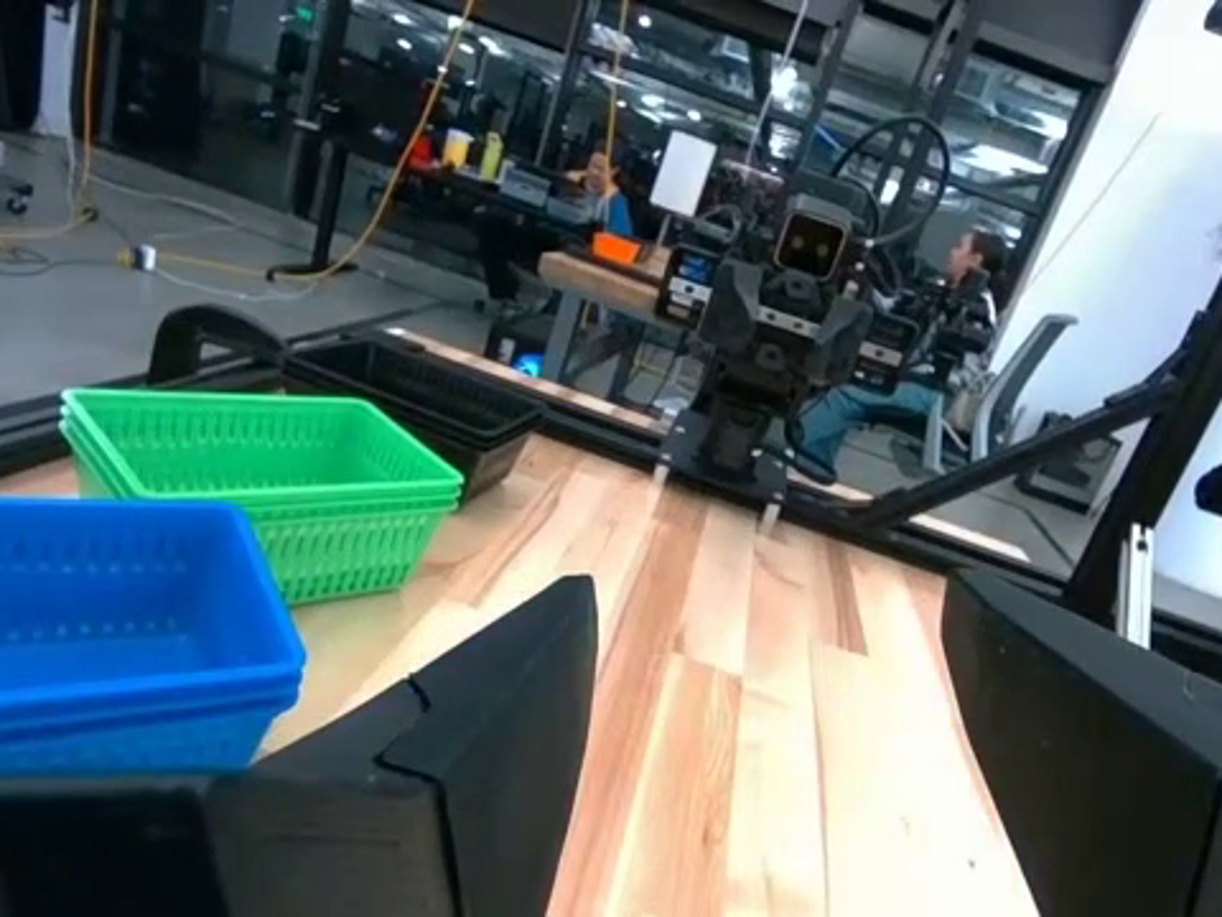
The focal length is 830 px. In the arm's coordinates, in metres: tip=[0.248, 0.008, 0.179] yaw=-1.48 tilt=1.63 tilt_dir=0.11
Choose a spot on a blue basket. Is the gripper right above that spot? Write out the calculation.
Blue basket: pixel (87, 650)
Going straight down, the gripper lands: below the picture
Offset right in the picture ~ -0.197 m
Offset up in the picture ~ 0.185 m
Picture right, in the arm's axes = (cos(yaw), sin(yaw)) = (cos(-1.48), sin(-1.48)) = (0.091, -0.996)
Picture up, in the arm's axes = (-sin(yaw), cos(yaw)) = (0.996, 0.091)
Move = offset right * picture right + offset up * picture up = -0.197 * (0.091, -0.996) + 0.185 * (0.996, 0.091) = (0.166, 0.213) m
Target = tip + move = (0.248, 0.008) + (0.166, 0.213) = (0.414, 0.221) m
Length of the move = sqrt(0.166**2 + 0.213**2) = 0.270 m
Lined up (within 0.02 m)? 0.270 >= 0.02, so no
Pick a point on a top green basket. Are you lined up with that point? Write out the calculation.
Top green basket: pixel (253, 449)
Going straight down, the gripper lands: below the picture
Offset right in the picture ~ -0.217 m
Offset up in the picture ~ 0.337 m
Picture right, in the arm's axes = (cos(yaw), sin(yaw)) = (cos(-1.48), sin(-1.48)) = (0.091, -0.996)
Picture up, in the arm's axes = (-sin(yaw), cos(yaw)) = (0.996, 0.091)
Move = offset right * picture right + offset up * picture up = -0.217 * (0.091, -0.996) + 0.337 * (0.996, 0.091) = (0.316, 0.247) m
Target = tip + move = (0.248, 0.008) + (0.316, 0.247) = (0.564, 0.255) m
Length of the move = sqrt(0.316**2 + 0.247**2) = 0.401 m
Lined up (within 0.02 m)? 0.401 >= 0.02, so no
